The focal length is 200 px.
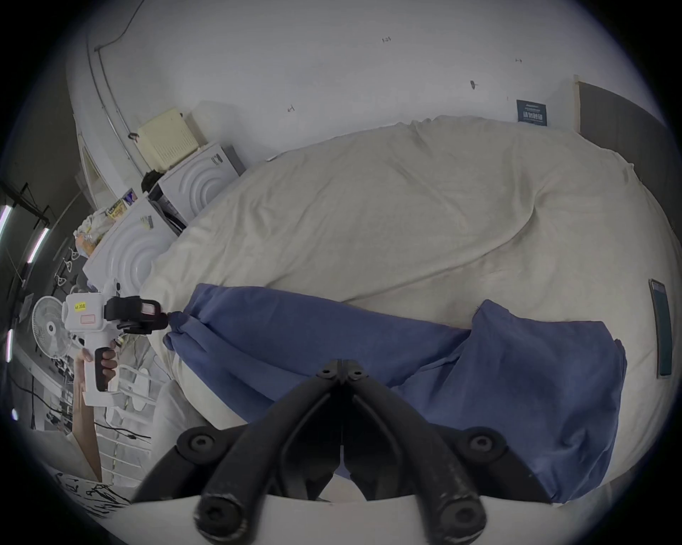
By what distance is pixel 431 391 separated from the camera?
12.5 cm

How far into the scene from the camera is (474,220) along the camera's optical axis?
0.243m

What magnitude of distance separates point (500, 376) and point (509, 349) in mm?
23

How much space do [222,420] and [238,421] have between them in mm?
33

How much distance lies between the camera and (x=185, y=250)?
60.8cm

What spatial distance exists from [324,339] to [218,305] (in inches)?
8.19

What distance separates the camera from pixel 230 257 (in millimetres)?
411

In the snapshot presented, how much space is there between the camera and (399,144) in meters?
0.518

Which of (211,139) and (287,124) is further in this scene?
(211,139)

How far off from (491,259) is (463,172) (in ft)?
0.738

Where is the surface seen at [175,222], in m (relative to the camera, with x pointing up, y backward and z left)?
(0.314, -0.962, 1.037)

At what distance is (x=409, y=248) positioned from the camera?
10.10 inches

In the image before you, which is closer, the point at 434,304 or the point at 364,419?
the point at 364,419

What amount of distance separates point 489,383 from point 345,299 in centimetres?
17.6

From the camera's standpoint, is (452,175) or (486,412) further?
(452,175)

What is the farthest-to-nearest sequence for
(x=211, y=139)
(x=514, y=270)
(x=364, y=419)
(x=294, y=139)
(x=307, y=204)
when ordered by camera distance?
(x=211, y=139) > (x=294, y=139) > (x=307, y=204) > (x=514, y=270) > (x=364, y=419)

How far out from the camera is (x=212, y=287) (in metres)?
0.341

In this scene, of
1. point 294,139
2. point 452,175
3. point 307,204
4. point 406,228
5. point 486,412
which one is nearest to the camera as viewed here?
point 486,412

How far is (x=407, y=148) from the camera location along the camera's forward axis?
480mm

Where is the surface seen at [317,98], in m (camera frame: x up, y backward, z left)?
(0.949, -0.829, 0.128)

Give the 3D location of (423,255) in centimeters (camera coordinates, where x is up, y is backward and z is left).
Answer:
(2.2, -24.1, -10.4)

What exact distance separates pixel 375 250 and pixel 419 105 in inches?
37.15

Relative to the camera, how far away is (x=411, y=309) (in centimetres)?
20.6
